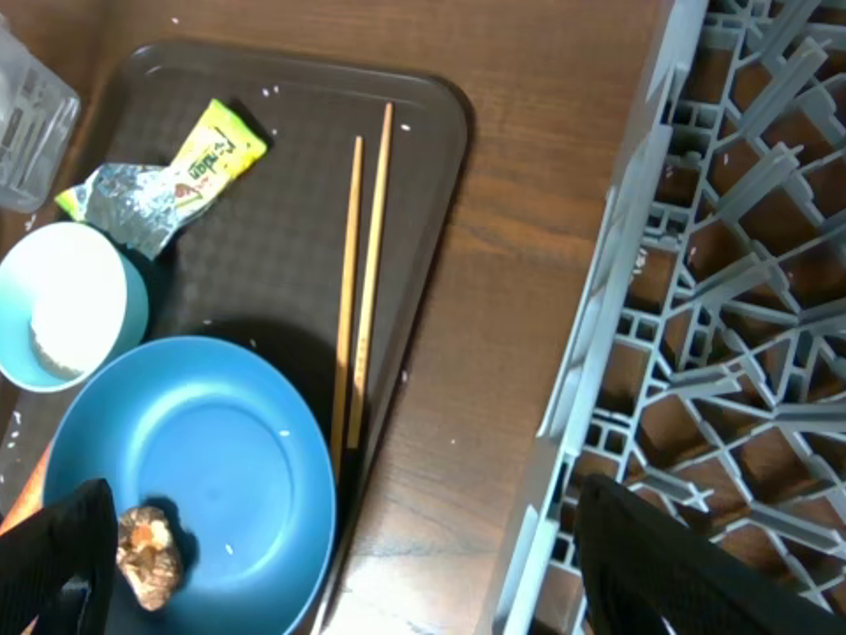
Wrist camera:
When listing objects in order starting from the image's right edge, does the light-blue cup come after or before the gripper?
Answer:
After.
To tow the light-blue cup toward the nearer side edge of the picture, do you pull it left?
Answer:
Yes.
